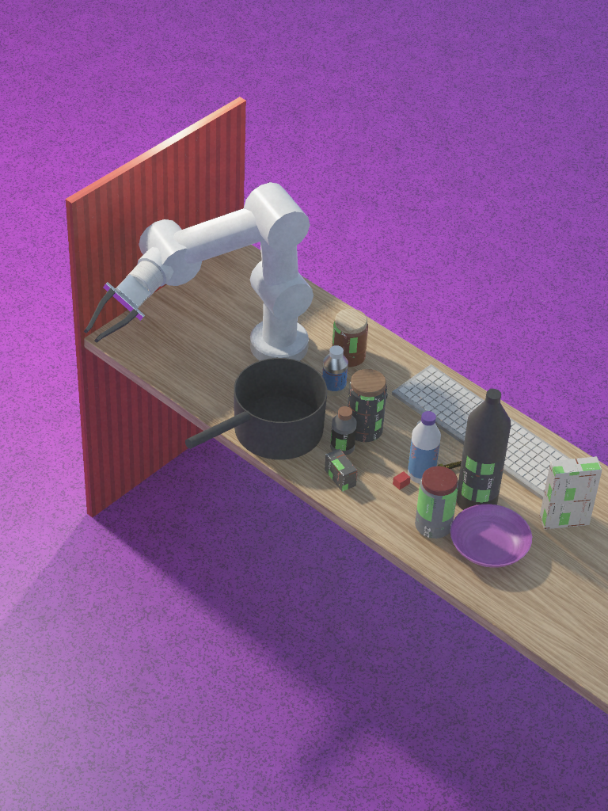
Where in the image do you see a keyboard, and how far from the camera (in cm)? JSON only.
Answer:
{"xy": [453, 419], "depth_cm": 385.8}

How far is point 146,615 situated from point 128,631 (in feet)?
0.208

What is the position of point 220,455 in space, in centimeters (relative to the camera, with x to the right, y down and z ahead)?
(-21.9, 13.2, 461.1)

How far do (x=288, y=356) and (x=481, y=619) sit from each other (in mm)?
805

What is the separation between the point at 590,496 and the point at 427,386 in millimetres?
502

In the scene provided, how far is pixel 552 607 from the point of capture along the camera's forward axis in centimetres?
351.5

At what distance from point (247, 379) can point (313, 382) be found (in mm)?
143

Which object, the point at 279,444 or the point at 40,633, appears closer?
the point at 279,444

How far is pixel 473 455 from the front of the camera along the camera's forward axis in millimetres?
3572

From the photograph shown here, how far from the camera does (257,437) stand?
3739 mm

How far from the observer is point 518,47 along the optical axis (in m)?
6.045

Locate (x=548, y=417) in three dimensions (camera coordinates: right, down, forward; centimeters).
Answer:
(66.0, 3.3, 476.2)

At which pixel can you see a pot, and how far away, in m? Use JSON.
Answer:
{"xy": [275, 409], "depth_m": 3.875}

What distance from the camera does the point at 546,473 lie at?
3753 millimetres

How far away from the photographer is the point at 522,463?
12.370 ft

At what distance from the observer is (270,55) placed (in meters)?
5.946

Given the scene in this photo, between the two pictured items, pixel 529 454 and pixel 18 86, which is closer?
pixel 529 454

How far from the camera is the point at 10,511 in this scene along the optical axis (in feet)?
14.581

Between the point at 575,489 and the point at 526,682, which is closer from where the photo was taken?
the point at 575,489
